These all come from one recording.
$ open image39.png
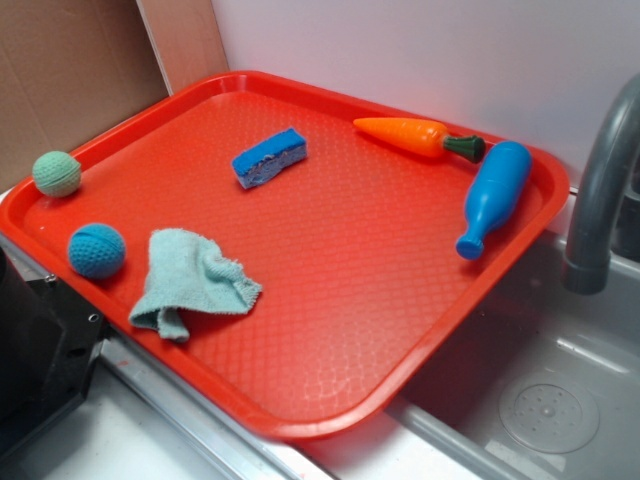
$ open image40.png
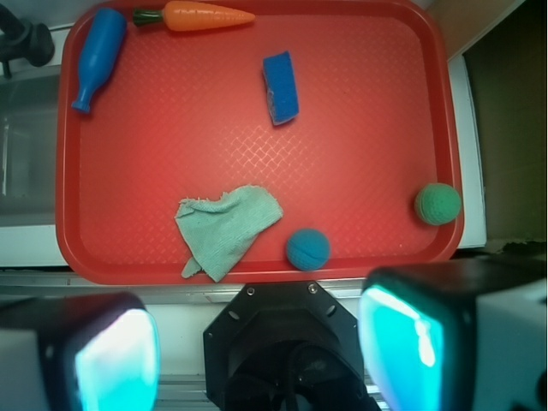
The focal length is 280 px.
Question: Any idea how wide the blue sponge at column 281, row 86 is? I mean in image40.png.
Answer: approx. 1.1 inches

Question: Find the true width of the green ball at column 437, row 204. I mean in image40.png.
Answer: approx. 1.8 inches

